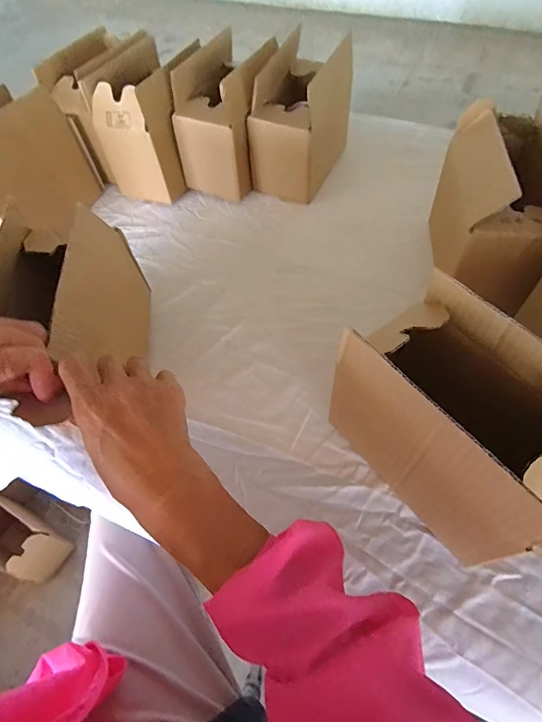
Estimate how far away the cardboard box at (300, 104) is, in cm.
61.1
